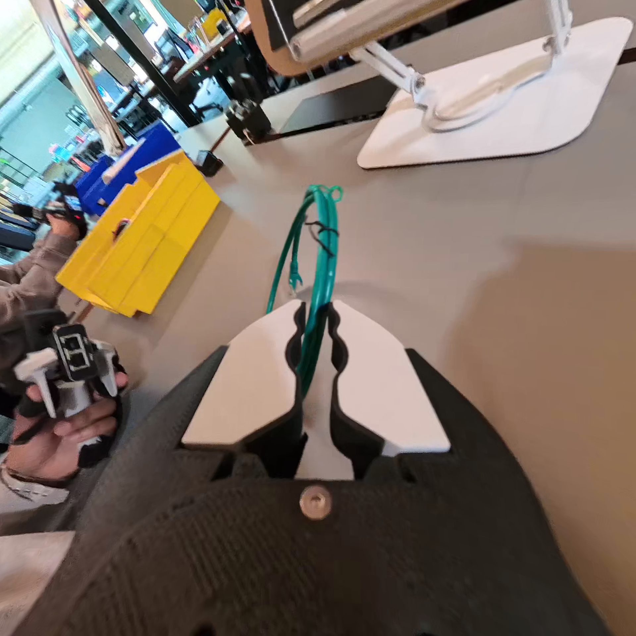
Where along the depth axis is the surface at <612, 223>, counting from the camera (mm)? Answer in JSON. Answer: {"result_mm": 178}
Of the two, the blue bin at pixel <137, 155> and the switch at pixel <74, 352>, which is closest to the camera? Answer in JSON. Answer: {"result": "switch"}
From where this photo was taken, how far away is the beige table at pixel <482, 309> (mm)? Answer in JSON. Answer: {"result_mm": 196}
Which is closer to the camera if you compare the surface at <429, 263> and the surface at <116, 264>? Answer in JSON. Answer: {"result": "surface at <429, 263>"}
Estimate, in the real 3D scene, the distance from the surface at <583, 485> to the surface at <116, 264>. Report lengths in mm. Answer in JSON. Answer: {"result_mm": 545}
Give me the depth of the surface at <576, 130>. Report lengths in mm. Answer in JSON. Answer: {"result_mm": 217}
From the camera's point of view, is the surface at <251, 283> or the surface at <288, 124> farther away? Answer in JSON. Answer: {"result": "surface at <288, 124>"}
